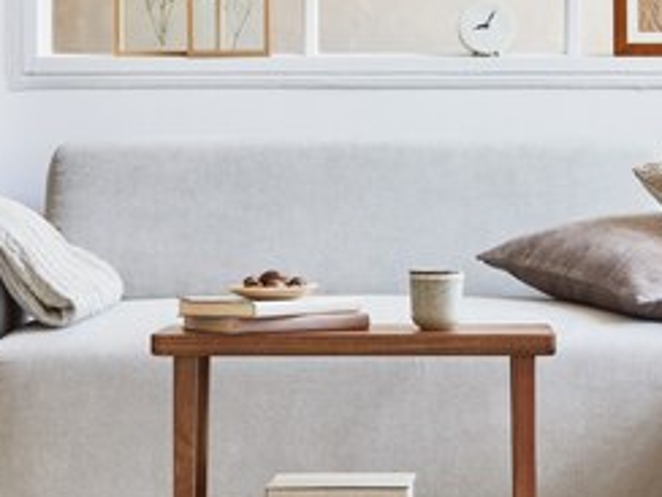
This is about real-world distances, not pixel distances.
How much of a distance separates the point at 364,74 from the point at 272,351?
1.70m

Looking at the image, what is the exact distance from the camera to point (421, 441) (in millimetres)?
3404

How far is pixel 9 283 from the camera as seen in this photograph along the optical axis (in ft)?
11.5

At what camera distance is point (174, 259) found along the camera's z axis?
406cm

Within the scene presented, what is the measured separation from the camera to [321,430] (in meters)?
3.42

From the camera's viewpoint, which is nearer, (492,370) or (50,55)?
(492,370)

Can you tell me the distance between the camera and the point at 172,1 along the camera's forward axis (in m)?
4.48

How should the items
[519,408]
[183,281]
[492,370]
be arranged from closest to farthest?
[519,408] < [492,370] < [183,281]

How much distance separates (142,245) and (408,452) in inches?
35.1

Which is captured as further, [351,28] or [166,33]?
[351,28]

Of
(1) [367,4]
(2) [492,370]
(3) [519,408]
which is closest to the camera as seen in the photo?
(3) [519,408]

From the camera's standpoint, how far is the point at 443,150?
4.10m

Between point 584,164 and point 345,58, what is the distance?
2.02ft

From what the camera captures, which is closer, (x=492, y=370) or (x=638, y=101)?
(x=492, y=370)

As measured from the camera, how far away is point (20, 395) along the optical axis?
3.41m

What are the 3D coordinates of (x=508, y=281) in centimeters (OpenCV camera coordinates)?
(35, 6, 404)

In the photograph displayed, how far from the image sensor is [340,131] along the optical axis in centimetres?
441

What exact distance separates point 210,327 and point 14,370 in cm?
70

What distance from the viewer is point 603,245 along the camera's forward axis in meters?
3.65

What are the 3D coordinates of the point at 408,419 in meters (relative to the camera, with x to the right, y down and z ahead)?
(0.13, 0.28, 3.40)

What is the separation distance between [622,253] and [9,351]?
107 centimetres

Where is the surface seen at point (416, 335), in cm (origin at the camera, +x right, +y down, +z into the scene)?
(12, 12, 280)

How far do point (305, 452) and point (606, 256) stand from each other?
654 mm
